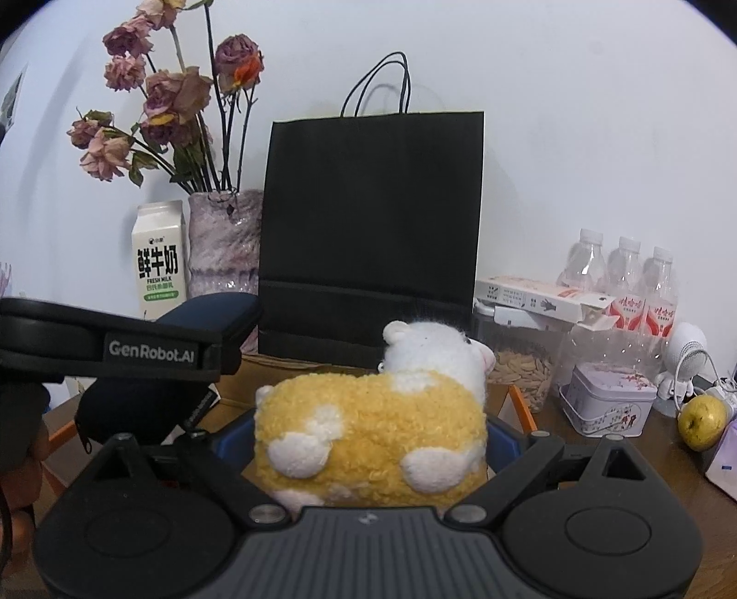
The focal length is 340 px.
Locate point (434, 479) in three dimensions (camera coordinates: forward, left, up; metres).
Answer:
(0.085, -0.017, -0.040)

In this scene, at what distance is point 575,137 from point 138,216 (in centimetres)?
60.1

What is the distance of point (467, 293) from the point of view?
1.087ft

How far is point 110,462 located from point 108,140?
0.43m

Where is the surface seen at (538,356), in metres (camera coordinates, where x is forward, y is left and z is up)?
(0.351, -0.190, -0.027)

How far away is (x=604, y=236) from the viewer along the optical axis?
1.215ft

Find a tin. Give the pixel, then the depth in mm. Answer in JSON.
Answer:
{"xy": [608, 401], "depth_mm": 300}

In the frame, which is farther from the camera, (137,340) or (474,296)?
(474,296)

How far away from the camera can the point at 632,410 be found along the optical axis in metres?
0.30

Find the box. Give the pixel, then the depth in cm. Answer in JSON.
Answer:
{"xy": [276, 364], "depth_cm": 32.8}

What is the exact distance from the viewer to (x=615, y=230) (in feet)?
1.19

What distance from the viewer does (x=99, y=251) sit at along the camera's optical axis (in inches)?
24.49

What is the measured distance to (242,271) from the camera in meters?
0.40

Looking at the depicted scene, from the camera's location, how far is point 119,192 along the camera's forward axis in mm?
557

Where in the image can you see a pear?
(702, 421)

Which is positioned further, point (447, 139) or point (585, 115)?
point (585, 115)

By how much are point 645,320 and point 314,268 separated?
0.43m

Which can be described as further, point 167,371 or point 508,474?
point 167,371

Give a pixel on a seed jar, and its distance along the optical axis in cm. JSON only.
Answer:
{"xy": [520, 373], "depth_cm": 35.6}

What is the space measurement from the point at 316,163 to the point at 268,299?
17.2 cm

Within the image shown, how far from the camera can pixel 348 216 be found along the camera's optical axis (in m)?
0.35
